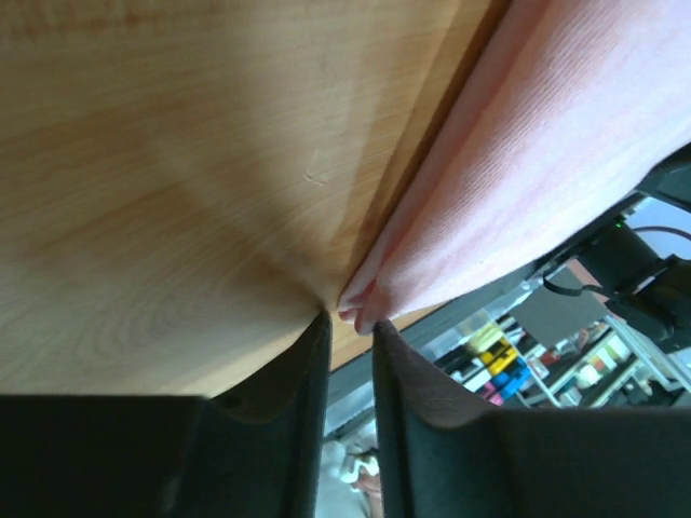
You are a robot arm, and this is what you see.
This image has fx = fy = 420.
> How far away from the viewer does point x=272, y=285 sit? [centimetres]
Maybe 10.2 cm.
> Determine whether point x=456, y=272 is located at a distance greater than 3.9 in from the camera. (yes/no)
yes
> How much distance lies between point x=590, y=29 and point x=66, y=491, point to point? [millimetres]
roughly 91 mm
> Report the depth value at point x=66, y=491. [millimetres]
I'd estimate 29 mm.
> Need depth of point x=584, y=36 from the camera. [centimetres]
I'd estimate 7.1 cm.
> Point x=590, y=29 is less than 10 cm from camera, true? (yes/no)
yes
